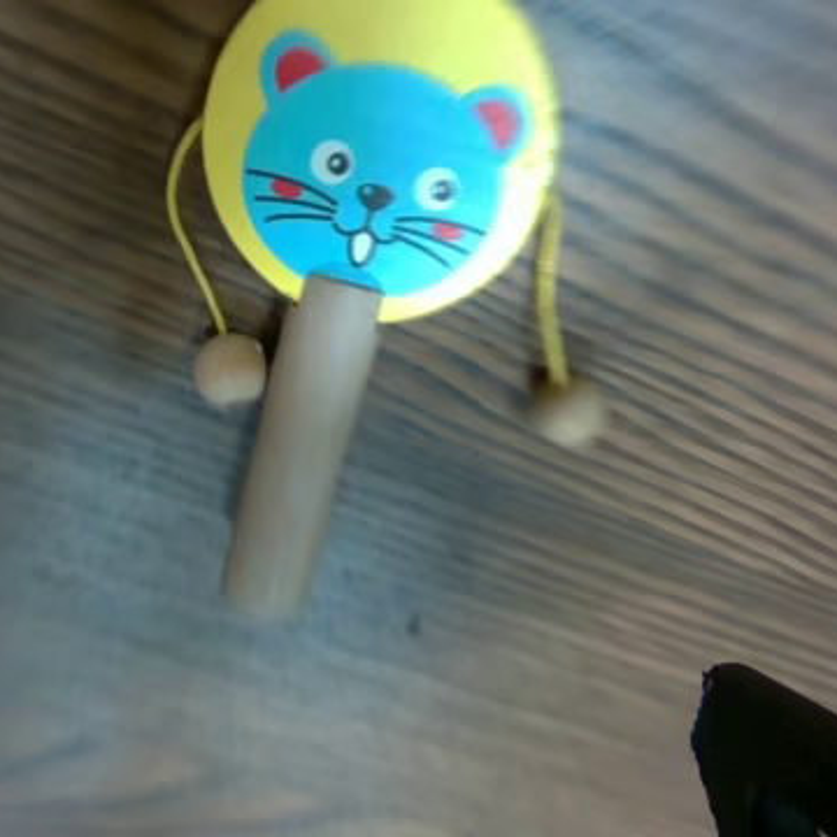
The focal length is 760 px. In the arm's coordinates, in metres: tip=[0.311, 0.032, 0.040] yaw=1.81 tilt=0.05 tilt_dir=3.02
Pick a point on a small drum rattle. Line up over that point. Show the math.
Small drum rattle: at (373, 129)
Where the gripper would land: (322, 545)
Offset right in the picture: about 0.006 m
Offset up in the picture: about 0.064 m
Picture right, in the arm's axes = (cos(yaw), sin(yaw)) = (cos(1.81), sin(1.81)) = (-0.237, 0.972)
Picture up, in the arm's axes = (-sin(yaw), cos(yaw)) = (-0.972, -0.237)
Move = offset right * picture right + offset up * picture up = 0.006 * (-0.237, 0.972) + 0.064 * (-0.972, -0.237) = (-0.064, -0.009) m
Goal = tip + move = (0.311, 0.032) + (-0.064, -0.009) = (0.247, 0.023) m
Length of the move = sqrt((-0.064)^2 + (-0.009)^2) = 0.065 m
Lined up already (within 0.02 m)? 0.065 >= 0.02, so no
